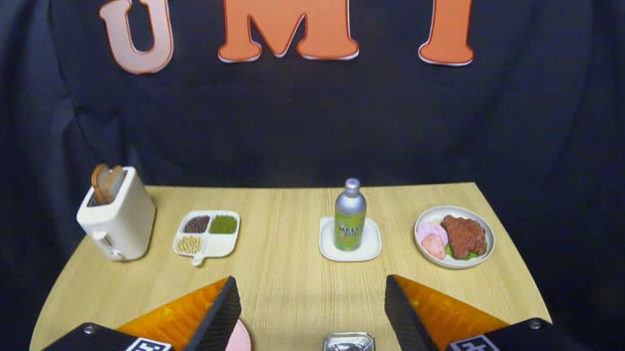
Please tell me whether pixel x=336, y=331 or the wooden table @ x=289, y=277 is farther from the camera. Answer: The wooden table @ x=289, y=277 is more distant.
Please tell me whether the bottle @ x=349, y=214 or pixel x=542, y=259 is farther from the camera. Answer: Pixel x=542, y=259 is more distant.
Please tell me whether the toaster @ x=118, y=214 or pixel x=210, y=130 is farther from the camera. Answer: Pixel x=210, y=130 is more distant.
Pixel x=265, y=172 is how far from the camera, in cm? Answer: Somewhere near 88.1 cm.
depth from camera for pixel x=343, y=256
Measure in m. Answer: I'd estimate 0.581 m.
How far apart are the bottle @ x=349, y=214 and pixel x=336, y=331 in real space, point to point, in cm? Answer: 24.7 cm
